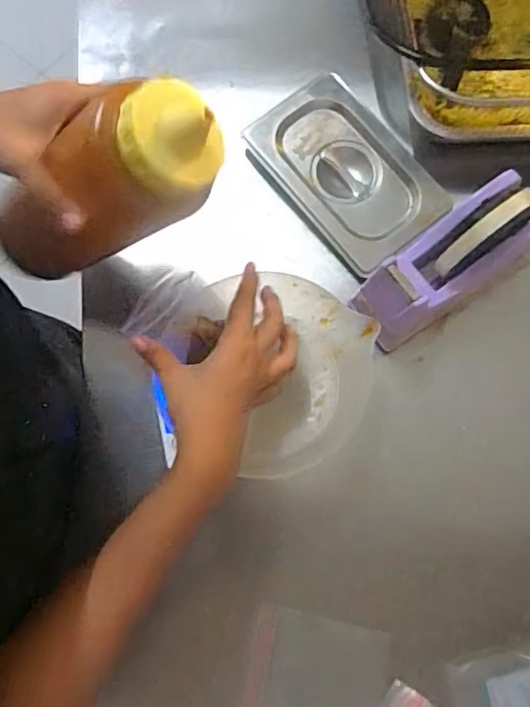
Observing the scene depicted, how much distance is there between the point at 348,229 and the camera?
50.5 centimetres

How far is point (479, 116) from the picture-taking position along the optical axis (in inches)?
19.52

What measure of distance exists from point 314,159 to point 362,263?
0.359 ft

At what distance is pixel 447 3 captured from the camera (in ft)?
1.766

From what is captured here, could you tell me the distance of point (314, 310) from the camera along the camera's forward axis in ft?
1.525

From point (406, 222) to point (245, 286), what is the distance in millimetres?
184

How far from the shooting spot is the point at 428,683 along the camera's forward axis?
439 mm

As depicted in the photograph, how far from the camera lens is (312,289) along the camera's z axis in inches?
17.81

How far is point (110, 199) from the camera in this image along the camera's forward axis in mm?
344

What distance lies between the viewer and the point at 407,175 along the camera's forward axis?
20.37 inches

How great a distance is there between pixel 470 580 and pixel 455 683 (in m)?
0.074

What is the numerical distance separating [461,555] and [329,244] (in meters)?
0.279

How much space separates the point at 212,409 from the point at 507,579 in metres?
0.286

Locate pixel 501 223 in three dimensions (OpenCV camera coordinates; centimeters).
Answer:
(16.8, -9.4, 41.5)

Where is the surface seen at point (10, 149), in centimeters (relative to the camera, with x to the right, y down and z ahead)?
(-14.9, -12.2, 33.6)

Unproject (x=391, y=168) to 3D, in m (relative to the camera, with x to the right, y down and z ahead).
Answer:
(0.114, -0.169, 0.521)

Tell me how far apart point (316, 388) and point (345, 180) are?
19.8 cm

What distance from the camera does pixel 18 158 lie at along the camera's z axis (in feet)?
1.104
